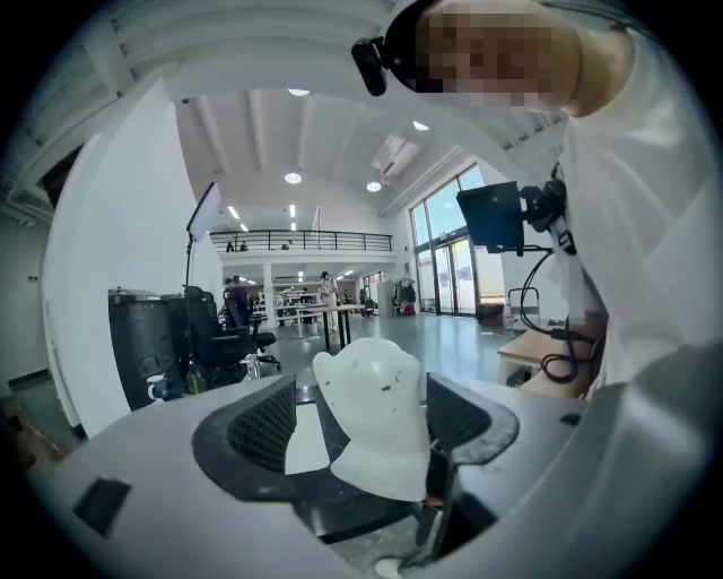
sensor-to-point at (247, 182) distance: 4.6 m.
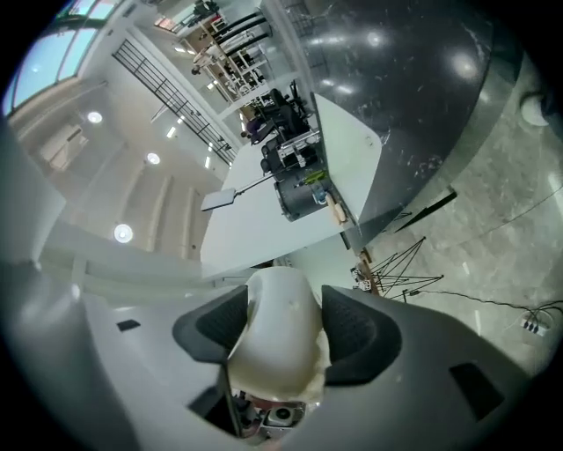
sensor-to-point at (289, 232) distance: 1.4 m.
